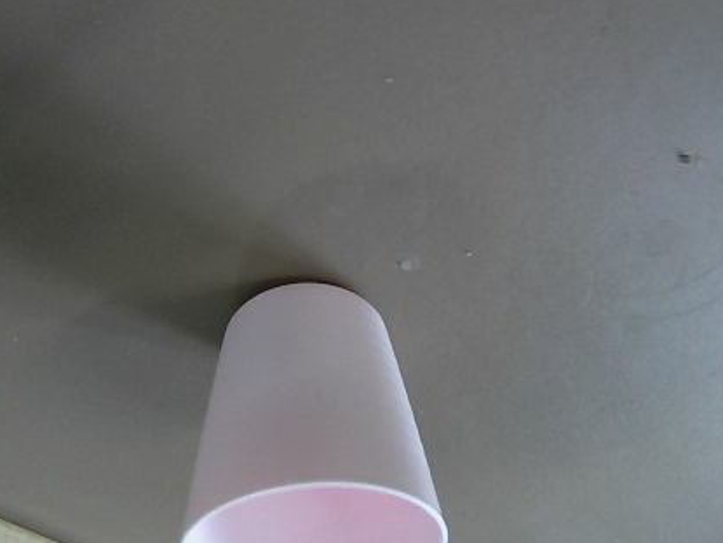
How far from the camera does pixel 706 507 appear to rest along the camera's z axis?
412 millimetres

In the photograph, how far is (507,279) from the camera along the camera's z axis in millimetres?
281

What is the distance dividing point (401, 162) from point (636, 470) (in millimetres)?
221

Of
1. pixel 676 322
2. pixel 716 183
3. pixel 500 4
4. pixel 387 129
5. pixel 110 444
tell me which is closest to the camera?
pixel 500 4

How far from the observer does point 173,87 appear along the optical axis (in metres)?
0.217

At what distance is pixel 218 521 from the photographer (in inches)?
9.90

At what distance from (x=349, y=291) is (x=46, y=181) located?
104mm

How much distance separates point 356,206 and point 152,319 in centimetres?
8.7

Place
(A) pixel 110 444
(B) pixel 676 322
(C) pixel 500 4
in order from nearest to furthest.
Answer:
(C) pixel 500 4 < (B) pixel 676 322 < (A) pixel 110 444

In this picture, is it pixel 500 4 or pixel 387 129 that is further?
pixel 387 129

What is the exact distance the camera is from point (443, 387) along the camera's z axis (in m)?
0.324

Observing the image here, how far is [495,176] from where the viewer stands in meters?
0.247

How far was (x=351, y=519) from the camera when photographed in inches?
10.61

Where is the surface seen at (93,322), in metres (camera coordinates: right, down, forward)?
(-0.094, 0.018, 0.282)

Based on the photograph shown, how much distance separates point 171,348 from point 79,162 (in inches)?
3.45

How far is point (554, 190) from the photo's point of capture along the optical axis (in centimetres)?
25.3

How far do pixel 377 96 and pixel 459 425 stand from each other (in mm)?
170

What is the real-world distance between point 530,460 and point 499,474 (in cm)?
1.7

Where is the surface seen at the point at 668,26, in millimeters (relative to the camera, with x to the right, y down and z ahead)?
(82, -66, 214)

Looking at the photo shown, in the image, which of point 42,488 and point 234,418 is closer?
point 234,418

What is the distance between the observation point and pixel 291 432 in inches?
8.67

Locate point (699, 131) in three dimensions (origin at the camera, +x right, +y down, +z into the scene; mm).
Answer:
(101, -42, 240)
